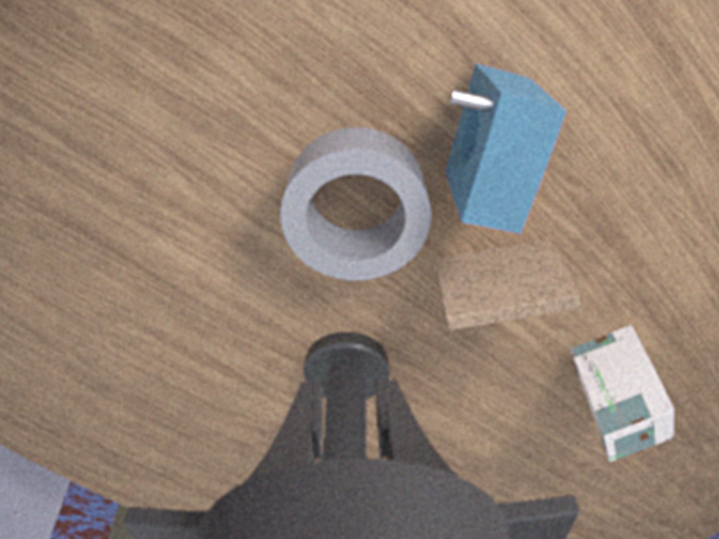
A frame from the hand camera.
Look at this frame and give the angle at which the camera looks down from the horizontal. about 55 deg
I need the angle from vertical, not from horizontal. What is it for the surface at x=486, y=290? about 0 deg
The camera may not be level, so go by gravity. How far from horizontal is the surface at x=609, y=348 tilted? about 90 deg
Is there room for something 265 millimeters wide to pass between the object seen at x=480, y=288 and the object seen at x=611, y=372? no
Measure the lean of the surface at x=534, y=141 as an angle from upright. about 90 deg
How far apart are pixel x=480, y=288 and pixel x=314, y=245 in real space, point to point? about 140 millimeters
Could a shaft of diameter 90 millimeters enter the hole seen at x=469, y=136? no
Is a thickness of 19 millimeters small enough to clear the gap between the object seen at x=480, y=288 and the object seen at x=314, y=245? yes
